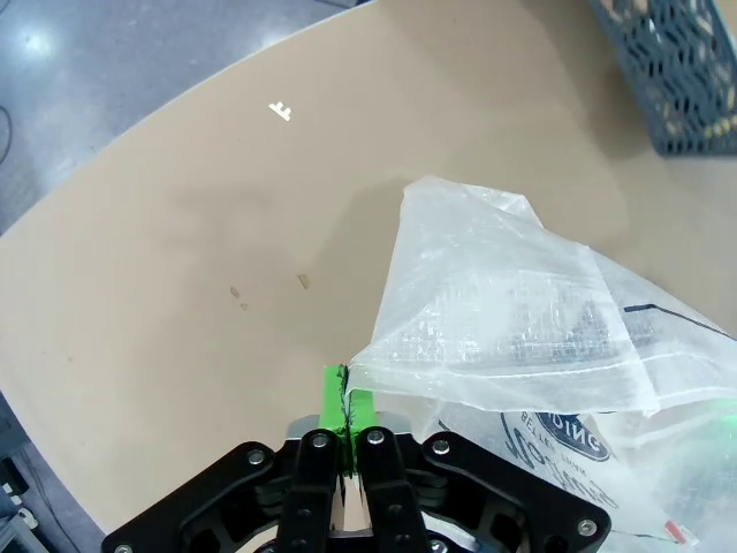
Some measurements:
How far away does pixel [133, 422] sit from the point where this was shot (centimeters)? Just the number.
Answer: 34.2
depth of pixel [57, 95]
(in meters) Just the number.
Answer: 1.032
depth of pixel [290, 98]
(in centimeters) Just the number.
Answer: 31.2
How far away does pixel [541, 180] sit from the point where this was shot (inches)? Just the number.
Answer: 13.3
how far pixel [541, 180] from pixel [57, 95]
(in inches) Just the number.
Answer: 59.0
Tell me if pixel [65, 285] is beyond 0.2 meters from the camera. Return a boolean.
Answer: true
